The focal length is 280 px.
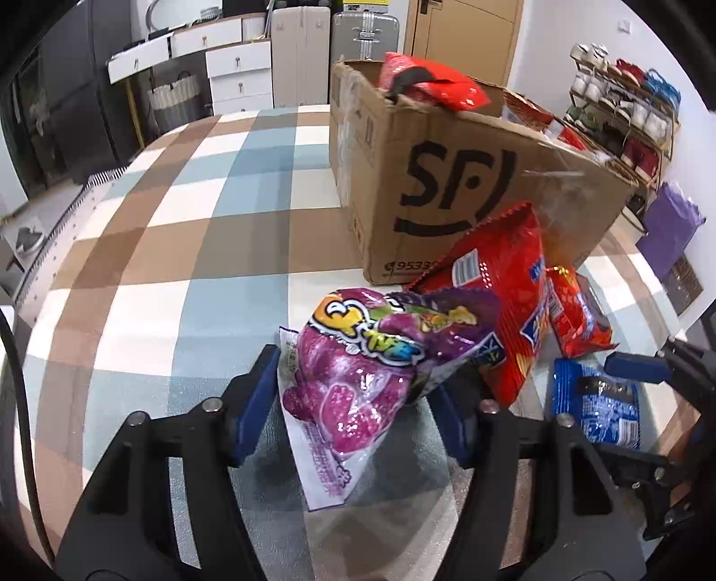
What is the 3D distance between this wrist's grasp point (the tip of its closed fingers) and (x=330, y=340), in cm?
4.4

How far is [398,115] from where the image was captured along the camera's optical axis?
84mm

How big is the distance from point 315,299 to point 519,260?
4.25 inches

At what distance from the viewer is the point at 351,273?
169 millimetres

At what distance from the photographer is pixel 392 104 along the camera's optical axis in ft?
0.279

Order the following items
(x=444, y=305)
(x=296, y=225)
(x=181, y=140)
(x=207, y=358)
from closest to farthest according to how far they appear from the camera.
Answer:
(x=444, y=305)
(x=207, y=358)
(x=296, y=225)
(x=181, y=140)

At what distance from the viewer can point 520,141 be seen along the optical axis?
0.089 m

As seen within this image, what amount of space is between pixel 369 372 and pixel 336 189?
0.179 metres

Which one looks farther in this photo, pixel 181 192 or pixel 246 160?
pixel 246 160

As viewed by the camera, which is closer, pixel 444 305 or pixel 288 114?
pixel 444 305

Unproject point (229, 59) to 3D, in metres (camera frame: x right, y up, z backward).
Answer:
(-0.631, 1.153, -0.974)

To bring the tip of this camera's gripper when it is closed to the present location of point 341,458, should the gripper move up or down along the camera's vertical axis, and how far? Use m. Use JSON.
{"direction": "down", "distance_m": 0.018}

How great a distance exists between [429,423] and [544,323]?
7.3 cm

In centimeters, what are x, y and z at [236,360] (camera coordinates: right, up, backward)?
(-5.9, -4.1, -12.8)

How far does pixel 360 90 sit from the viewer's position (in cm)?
11.3

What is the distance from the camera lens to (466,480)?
0.307ft

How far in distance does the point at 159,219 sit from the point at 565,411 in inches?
12.66

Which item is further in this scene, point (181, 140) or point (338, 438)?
point (181, 140)

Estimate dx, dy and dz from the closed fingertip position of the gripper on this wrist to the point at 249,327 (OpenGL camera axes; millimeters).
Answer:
(-55, 9, -10)

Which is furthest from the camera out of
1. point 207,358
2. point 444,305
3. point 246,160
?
point 246,160

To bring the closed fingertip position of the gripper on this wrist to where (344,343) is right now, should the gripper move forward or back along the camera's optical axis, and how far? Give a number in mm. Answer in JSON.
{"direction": "back", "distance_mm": 42}

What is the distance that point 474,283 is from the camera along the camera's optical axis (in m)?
0.113

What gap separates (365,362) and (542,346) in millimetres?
131

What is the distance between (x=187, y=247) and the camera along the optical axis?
175mm

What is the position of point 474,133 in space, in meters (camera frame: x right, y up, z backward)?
(0.048, 0.057, -0.088)

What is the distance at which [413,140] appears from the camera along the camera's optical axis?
0.299 ft

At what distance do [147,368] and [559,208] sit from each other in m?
0.248
